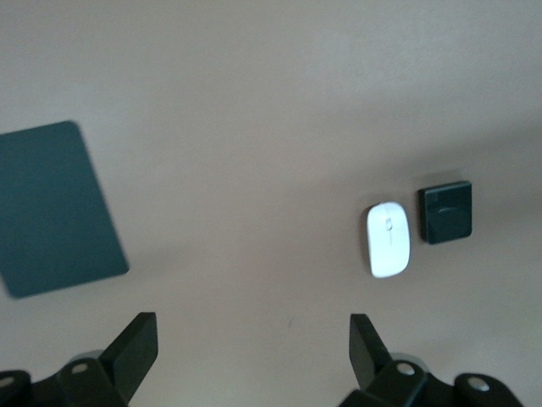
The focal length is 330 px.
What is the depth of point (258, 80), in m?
0.407
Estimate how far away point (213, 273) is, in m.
0.466
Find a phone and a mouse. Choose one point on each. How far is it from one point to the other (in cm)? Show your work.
Phone: pixel (446, 211), depth: about 46.8 cm
Mouse: pixel (389, 238), depth: about 45.8 cm
Difference in the image plane: about 9.4 cm
Depth difference = 46.8 - 45.8 = 1.0 cm
Straight-line distance = sqrt(difference in the image plane^2 + depth difference^2) = sqrt(9.4^2 + 1.0^2) = 9.5 cm
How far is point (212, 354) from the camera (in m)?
0.500
